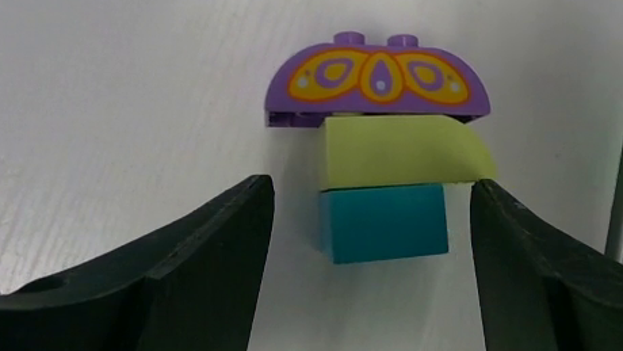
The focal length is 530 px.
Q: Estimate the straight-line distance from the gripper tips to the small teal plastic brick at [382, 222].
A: ~13 mm
